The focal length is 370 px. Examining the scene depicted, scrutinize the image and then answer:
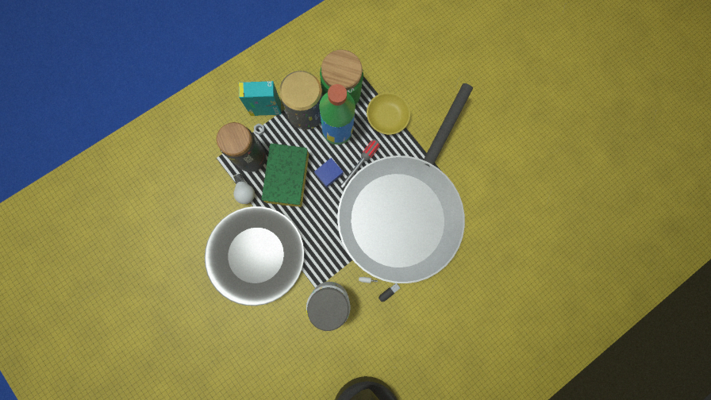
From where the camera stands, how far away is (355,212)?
0.72m

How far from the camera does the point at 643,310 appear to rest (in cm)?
72.8

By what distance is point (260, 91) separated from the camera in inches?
25.79

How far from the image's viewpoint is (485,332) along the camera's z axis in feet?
2.32

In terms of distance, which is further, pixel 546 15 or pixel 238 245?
pixel 546 15

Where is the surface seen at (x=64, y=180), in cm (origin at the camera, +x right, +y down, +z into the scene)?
(-56.4, -3.8, 70.7)

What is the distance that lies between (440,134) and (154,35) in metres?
1.61

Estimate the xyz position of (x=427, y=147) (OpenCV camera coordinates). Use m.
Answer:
(0.148, -0.109, 0.753)

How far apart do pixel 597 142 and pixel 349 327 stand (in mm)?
643

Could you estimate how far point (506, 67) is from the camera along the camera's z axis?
78.6 cm

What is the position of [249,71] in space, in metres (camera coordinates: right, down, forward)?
(-0.220, -0.267, 0.757)

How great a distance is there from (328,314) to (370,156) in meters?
0.31

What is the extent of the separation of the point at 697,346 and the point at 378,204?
1.872 ft

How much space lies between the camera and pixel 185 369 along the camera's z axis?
26.42 inches

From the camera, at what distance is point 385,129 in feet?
2.44

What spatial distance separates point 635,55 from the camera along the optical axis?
2.642 ft

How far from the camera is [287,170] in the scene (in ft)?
2.26

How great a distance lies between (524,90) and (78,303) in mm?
980

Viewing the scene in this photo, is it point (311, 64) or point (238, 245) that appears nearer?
point (238, 245)

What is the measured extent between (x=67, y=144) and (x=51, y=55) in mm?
430
